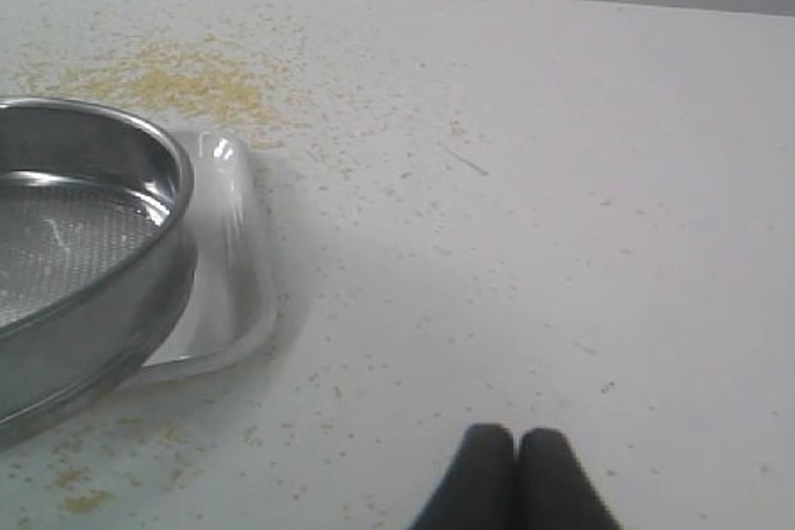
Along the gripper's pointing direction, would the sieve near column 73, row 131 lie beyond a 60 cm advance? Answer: No.
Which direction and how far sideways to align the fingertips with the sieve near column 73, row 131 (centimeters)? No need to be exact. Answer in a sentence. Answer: In the left-right direction, the sieve near column 73, row 131 is displaced from the claw by 20 cm to the left.
